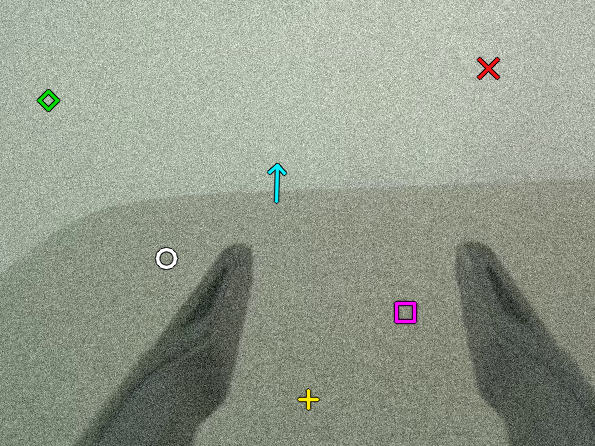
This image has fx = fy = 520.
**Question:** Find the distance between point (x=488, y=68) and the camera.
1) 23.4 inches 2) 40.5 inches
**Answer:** 1

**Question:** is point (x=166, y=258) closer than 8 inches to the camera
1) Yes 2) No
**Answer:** 2

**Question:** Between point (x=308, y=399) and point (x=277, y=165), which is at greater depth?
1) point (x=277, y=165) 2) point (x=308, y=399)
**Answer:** 1

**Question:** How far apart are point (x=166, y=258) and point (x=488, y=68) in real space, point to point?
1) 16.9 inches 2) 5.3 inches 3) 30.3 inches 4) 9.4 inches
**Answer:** 1

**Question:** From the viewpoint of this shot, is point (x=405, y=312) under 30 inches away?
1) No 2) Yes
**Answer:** 2

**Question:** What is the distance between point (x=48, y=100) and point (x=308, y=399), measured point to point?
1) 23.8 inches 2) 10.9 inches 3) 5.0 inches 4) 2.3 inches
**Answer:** 1

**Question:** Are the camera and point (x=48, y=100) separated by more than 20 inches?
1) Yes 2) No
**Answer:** 1

